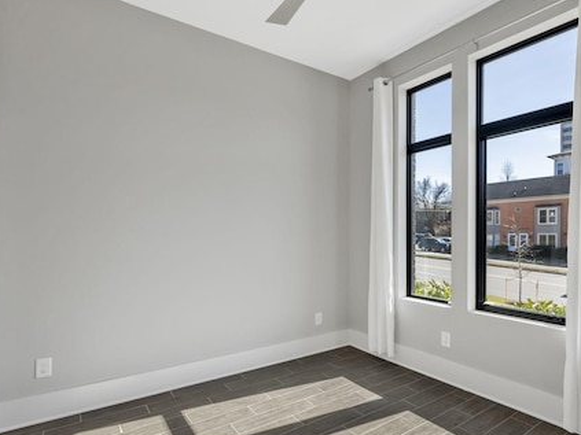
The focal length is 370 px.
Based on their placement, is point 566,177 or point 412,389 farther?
point 412,389

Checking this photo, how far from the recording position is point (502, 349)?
8.69ft

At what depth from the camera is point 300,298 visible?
3.80 m

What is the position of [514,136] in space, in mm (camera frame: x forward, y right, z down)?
(2814, 1732, -620)

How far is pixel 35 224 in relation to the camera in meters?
2.62

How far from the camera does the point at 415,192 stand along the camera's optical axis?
3673mm

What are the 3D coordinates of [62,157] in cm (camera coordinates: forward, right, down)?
(273, -157, -41)

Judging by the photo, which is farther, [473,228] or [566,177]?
[473,228]

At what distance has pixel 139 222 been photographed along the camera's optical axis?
2.98 m

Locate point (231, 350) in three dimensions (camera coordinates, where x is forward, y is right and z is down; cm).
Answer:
(335, -52, 120)

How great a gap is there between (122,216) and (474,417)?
2922mm

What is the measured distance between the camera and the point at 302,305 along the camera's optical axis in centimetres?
381

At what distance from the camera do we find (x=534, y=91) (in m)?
2.69

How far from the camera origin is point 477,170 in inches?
118

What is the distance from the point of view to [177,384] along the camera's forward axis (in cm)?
306

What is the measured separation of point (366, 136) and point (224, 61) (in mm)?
1592

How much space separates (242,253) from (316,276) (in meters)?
0.91

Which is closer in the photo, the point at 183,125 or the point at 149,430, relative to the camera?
the point at 149,430

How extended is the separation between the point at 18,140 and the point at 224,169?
1.44 metres

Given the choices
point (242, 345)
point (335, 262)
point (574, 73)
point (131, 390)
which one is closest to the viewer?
point (574, 73)

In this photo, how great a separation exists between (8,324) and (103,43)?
6.80 ft

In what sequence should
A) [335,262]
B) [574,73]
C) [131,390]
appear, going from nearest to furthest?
[574,73] → [131,390] → [335,262]

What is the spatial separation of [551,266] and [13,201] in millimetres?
3681
